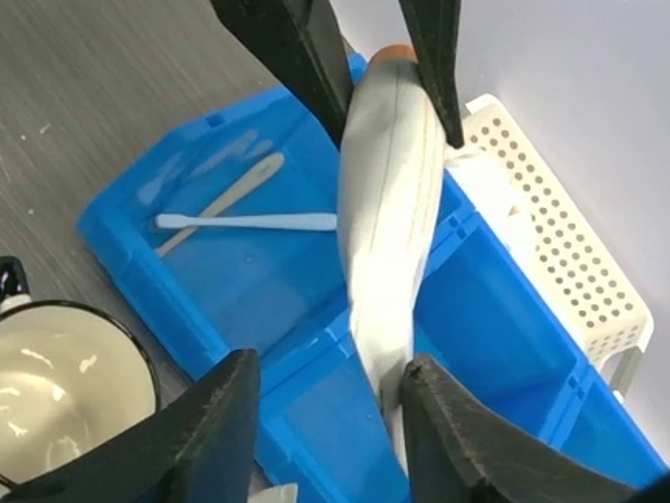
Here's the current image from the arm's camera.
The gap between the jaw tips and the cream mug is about 8.8 in.
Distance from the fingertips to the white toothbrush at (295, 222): 15.7 in.
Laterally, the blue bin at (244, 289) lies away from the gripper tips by 2.6 in to the left.
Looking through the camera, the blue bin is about 19.6 in away.
